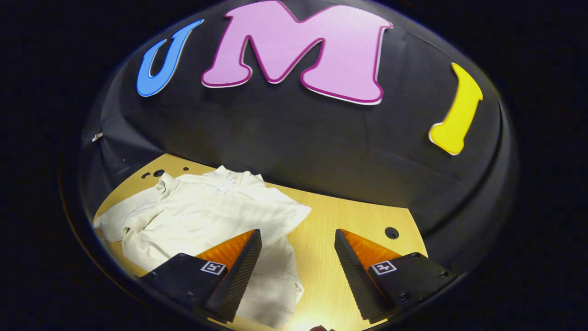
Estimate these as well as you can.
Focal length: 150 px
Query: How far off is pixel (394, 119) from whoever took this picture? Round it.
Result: I'd estimate 23 cm.
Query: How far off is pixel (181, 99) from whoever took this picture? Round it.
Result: I'd estimate 27 cm.
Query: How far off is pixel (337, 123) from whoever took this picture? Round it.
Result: I'd estimate 27 cm.
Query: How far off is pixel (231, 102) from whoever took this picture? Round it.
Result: I'd estimate 27 cm.
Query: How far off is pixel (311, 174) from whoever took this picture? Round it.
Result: I'd estimate 40 cm.
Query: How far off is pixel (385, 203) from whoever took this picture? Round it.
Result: I'd estimate 43 cm.
